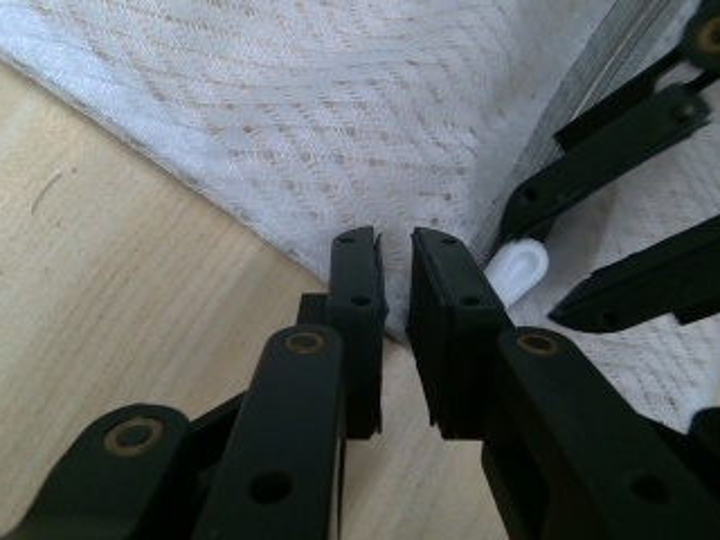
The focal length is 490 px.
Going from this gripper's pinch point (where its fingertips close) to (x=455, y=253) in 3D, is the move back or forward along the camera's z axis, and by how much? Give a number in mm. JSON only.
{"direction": "back", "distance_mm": 32}

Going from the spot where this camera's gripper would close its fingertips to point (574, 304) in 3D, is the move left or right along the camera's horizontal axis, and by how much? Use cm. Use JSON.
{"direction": "right", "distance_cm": 3.3}

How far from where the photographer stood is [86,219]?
99mm

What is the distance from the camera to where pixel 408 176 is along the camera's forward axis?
11.4 cm

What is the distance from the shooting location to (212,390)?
0.337 ft

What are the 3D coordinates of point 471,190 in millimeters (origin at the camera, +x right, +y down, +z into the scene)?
(27, -19, 118)

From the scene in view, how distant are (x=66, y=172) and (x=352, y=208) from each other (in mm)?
59

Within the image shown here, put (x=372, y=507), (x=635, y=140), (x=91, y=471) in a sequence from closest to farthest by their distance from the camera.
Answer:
(x=91, y=471)
(x=635, y=140)
(x=372, y=507)

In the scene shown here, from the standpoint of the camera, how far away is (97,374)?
0.319 ft

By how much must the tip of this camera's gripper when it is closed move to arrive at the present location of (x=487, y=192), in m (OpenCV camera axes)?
(0.021, -0.026, 0.006)

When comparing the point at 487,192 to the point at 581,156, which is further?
the point at 487,192

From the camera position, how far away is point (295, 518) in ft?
0.130

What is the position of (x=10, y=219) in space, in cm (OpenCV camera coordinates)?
(-6.9, -1.0, 9.5)

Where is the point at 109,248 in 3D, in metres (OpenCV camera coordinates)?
(-0.051, -0.004, 0.099)

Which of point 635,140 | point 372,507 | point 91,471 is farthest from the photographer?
point 372,507

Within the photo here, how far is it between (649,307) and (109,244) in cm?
10.6

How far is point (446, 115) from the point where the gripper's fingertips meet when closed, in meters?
0.046

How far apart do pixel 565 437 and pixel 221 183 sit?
0.084 m

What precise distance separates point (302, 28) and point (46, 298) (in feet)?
0.261

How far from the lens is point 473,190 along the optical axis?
0.118 metres

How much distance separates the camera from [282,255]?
0.109 metres

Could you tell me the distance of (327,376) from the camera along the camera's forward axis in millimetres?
54

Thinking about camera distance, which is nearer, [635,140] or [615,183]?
[635,140]

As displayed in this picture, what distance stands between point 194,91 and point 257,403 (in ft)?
0.259

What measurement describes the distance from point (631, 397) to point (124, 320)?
0.122 meters

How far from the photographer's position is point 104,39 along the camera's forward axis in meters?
0.100

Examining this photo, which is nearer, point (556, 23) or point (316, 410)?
point (316, 410)
